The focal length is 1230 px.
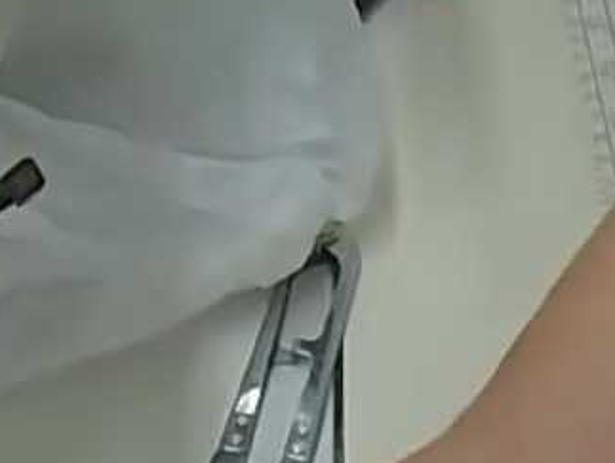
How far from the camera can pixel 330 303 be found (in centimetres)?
34.5

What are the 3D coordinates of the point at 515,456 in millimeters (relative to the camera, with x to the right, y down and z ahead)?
(38, 42, 225)

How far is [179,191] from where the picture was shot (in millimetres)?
314

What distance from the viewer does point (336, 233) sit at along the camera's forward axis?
356 mm

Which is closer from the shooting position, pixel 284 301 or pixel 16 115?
pixel 16 115

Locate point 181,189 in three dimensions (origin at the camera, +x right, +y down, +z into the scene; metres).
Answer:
(-0.032, -0.011, 0.314)

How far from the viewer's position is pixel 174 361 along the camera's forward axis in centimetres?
33.7

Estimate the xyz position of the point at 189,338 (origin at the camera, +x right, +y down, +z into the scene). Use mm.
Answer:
(-32, 29, 335)

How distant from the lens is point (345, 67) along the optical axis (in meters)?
0.35

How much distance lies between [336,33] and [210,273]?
7.4cm

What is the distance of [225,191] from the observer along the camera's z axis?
31.7 cm

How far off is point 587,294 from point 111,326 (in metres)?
0.13

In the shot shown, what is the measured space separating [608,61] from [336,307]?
0.13 metres

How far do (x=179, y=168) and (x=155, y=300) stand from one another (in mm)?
37

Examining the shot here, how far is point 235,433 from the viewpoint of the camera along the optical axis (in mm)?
321

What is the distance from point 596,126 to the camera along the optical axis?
1.253 ft

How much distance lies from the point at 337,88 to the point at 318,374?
8.1 centimetres

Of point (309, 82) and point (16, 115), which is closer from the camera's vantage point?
point (16, 115)

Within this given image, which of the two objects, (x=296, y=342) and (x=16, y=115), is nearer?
(x=16, y=115)

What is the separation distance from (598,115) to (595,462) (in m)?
0.18

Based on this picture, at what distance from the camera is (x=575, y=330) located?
0.25 metres
